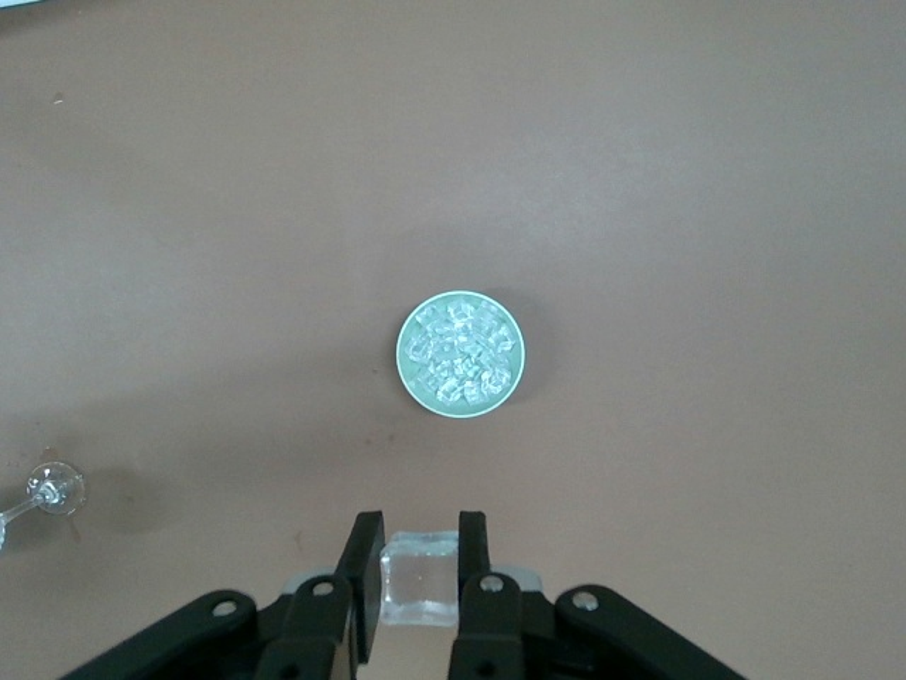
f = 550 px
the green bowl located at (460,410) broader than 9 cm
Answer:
Yes.
